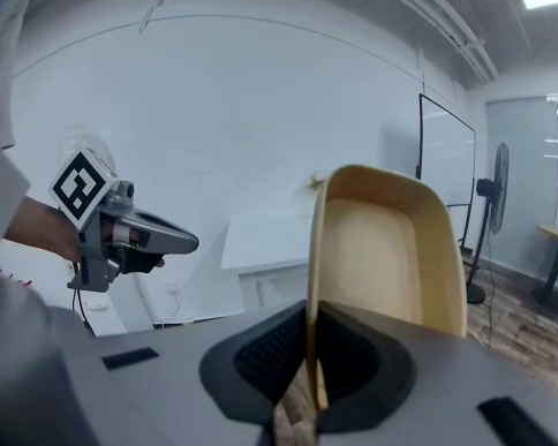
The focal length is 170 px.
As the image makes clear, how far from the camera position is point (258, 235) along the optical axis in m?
0.787

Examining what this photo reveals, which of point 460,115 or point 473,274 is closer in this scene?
point 473,274

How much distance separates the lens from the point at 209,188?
1.018 meters

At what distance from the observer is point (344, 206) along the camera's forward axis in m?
0.145

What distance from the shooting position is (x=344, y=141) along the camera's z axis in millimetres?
1114

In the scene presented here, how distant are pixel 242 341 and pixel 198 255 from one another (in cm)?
114.5

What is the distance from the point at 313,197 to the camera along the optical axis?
115.9 cm

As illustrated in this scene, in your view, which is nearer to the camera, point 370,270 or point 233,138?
point 370,270

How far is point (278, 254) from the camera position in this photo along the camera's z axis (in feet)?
1.950

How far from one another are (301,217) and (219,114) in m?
0.812

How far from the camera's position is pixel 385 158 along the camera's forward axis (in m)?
1.216

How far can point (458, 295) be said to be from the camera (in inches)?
3.89

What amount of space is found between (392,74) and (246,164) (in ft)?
5.072

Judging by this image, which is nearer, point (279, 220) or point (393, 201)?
point (393, 201)

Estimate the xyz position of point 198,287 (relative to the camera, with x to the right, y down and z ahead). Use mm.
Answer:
(-546, 429, 1134)

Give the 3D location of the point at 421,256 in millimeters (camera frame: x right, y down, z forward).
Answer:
(135, 35, 132)

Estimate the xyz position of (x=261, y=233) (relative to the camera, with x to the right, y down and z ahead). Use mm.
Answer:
(-83, 48, 816)

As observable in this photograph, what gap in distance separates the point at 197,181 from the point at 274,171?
1.522 feet

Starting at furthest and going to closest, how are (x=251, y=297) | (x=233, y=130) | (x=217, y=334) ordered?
(x=233, y=130) → (x=251, y=297) → (x=217, y=334)

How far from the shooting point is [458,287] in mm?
100

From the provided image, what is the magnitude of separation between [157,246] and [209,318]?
4.097 feet

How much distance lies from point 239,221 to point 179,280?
0.576 metres

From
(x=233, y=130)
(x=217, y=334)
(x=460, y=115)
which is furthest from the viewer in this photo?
(x=460, y=115)
